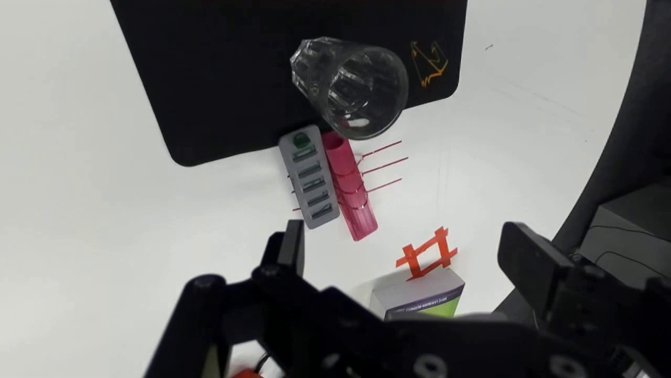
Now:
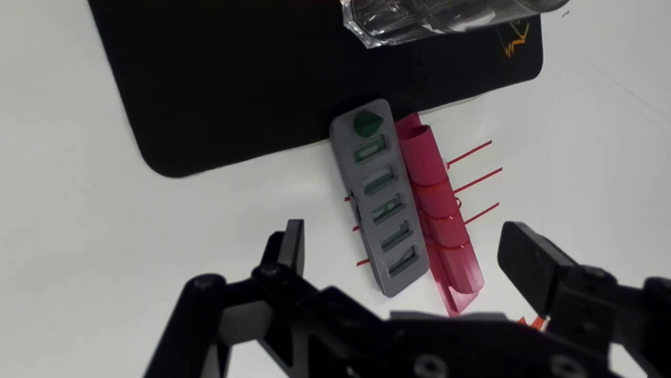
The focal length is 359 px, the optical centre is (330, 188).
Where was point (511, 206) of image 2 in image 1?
[413, 180]
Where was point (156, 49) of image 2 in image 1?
[178, 104]
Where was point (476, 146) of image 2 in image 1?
[388, 144]
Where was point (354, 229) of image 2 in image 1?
[292, 192]
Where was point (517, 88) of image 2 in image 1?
[430, 105]
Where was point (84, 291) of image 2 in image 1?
[145, 216]
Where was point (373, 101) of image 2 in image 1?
[308, 125]
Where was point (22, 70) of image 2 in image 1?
[114, 119]
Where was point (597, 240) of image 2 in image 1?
[486, 202]
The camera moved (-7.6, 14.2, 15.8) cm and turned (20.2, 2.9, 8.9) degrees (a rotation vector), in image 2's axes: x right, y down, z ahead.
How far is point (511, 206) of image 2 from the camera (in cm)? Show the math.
Same point in image 1: (413, 180)
Lens distortion: small
Without the rotation = (413, 180) rotated by (-20.2, -2.9, -8.9) degrees = (405, 298)
Shift in x = 405 - 511 = -106 px
Pixels from centre = 405 - 330 = 75 px
Depth = (focal length * move right - pixels from centre * move ahead) / shift = (359 * (-7.6) - 75 * 15.8) / (-106) = (-2728.4 - 1185) / (-106) = -3913.4 / (-106) = 36.9 cm
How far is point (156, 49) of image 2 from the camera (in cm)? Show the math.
Same point in image 1: (178, 104)
Lens distortion: small
Without the rotation = (178, 104) rotated by (-20.2, -2.9, -8.9) degrees = (156, 258)
Shift in y = 258 - 49 = 209 px
Pixels from centre = 258 - 188 = 70 px
Depth = (focal length * move down - pixels from centre * move ahead) / shift = (359 * 14.2 - 70 * 15.8) / 209 = (5097.8 - 1106) / 209 = 3991.8 / 209 = 19.1 cm
